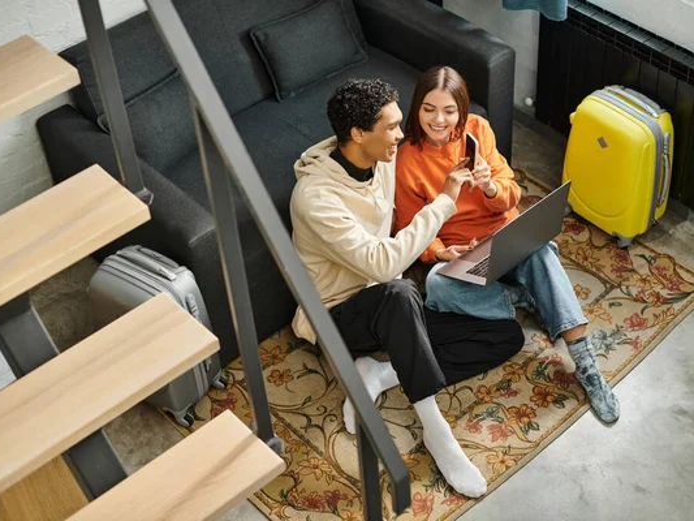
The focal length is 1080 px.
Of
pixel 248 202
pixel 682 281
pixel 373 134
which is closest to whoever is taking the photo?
pixel 248 202

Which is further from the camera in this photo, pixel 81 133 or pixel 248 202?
pixel 81 133

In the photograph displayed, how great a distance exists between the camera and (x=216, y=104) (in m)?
1.61

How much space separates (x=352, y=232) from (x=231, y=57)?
1110 millimetres

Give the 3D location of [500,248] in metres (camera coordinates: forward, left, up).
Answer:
(3.29, -0.47, 0.04)

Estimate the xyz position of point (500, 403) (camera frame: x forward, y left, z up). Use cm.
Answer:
(355, -51, -47)

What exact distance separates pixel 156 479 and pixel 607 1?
2.78m

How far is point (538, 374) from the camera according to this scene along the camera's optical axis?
11.9ft

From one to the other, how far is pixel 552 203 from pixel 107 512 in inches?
73.4

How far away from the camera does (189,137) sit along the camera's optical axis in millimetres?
3849

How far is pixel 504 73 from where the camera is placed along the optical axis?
401cm

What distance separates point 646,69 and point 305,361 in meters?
1.64

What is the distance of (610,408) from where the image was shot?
3463 mm

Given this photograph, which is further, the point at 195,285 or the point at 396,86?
the point at 396,86

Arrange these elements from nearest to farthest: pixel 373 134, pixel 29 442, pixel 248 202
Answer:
pixel 248 202, pixel 29 442, pixel 373 134

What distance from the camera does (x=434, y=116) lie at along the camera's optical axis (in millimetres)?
3437

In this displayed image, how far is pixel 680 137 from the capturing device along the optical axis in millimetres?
3958

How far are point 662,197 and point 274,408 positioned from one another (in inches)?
64.0

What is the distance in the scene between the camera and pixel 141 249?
3449 mm

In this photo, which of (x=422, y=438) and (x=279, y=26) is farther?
(x=279, y=26)

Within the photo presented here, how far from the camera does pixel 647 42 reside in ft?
12.8

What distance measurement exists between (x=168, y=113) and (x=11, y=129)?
0.58 m

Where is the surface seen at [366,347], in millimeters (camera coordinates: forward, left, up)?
(3461, -63, -278)
